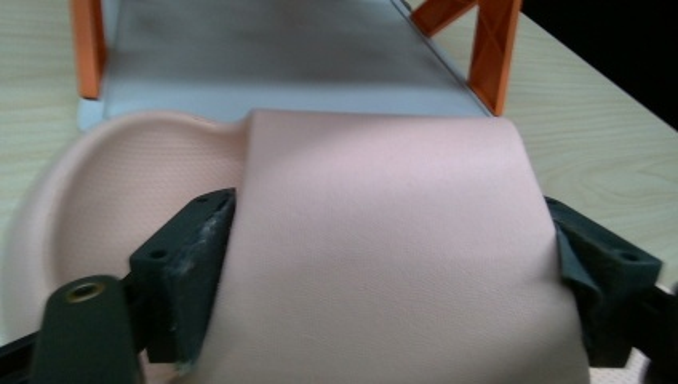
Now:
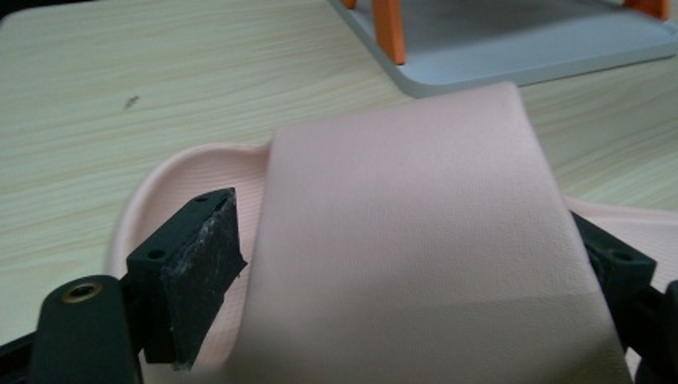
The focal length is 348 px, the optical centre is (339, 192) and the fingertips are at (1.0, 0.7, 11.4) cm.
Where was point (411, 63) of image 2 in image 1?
[115, 100]
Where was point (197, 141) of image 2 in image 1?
out of view
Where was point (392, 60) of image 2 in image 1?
[78, 88]
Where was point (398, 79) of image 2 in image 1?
[76, 119]
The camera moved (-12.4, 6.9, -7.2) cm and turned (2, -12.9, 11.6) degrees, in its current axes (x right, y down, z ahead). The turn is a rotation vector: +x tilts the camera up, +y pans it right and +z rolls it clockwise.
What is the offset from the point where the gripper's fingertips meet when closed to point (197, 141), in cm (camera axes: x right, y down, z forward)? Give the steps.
In image 1: out of view, so can't triangulate
Depth by eye ~ 20.4 cm
Right of the camera = (x - centre x) * depth / focal length = (197 - 339) * 20.4 / 348 = -8.3 cm
Down from the camera = (y - centre y) * depth / focal length = (141 - 192) * 20.4 / 348 = -3.0 cm
Offset = (right, down, depth) - fingertips = (-8.3, -3.0, 20.4) - (1.0, 0.7, 11.4) = (-9.3, -3.7, 9.0) cm
Between the fingers? no
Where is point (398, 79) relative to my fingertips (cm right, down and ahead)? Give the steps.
In image 1: (76, 119)
Lens distortion: small
Corrected for the turn = (76, 119) rotated by (-2, 12.9, -11.6) degrees = (177, 180)
Shift in x = 177 - 398 = -221 px
Pixels from centre = 177 - 339 = -162 px
Depth = (focal length * move right - pixels from centre * move ahead) / shift = (348 * (-12.4) - (-162) * (-7.2)) / (-221) = (-4315.2 - 1166.4) / (-221) = -5481.6 / (-221) = 24.8 cm
Right of the camera = (x - centre x) * depth / focal length = (398 - 339) * 24.8 / 348 = 4.2 cm
Down from the camera = (y - centre y) * depth / focal length = (79 - 192) * 24.8 / 348 = -8.1 cm
Offset = (right, down, depth) - fingertips = (4.2, -8.1, 24.8) - (1.0, 0.7, 11.4) = (3.2, -8.8, 13.4) cm
Between the fingers? no
